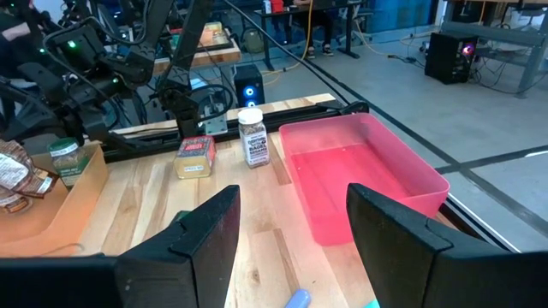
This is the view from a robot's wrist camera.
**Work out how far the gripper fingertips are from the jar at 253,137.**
About 16.5 inches.

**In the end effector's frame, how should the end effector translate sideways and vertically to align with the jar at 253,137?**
Left 2.0 inches; down 3.8 inches.

